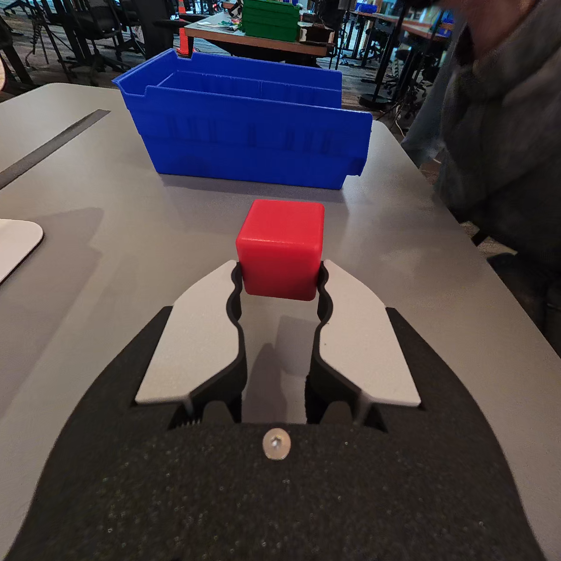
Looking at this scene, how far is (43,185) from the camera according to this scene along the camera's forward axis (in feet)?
0.94

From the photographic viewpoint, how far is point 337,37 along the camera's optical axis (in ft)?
4.54

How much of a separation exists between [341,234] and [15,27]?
20.303ft

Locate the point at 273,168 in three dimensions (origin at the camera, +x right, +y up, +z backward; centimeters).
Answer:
(-0.9, 15.3, -32.1)

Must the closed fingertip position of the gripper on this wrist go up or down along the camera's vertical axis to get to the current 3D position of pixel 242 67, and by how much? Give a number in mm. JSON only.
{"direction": "up", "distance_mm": 340}

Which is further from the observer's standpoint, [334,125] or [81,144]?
[81,144]

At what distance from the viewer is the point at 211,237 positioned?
25.9 cm

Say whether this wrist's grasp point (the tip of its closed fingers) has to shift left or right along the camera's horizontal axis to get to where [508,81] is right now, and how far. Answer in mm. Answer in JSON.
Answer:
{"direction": "right", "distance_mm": 222}

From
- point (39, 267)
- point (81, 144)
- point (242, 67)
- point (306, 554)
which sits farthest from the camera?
point (242, 67)

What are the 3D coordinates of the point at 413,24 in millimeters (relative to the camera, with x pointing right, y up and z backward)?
(1456, 2795, -2574)

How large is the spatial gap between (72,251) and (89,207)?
74mm

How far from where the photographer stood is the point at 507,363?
0.20 m

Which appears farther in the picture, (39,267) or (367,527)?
(39,267)

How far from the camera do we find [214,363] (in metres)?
0.07

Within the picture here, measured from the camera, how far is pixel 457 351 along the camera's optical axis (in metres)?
0.20

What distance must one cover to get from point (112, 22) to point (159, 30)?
1938 mm

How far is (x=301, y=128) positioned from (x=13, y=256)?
315mm

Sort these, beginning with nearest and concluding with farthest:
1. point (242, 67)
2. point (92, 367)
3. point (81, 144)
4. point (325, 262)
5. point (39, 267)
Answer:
point (325, 262) < point (92, 367) < point (39, 267) < point (81, 144) < point (242, 67)

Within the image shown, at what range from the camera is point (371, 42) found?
424.4 cm

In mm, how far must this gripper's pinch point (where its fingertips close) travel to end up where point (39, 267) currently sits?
227

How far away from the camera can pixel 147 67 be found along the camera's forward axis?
30.4 cm

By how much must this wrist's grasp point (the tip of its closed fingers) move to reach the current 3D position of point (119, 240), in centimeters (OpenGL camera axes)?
(-16.6, 3.2, -10.0)

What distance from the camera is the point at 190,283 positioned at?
0.22 meters

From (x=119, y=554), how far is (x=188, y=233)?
25.4 centimetres

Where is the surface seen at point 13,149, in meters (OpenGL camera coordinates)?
(-0.375, 0.184, -0.331)

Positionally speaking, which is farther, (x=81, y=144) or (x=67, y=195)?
(x=81, y=144)

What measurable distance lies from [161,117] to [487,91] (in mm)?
349
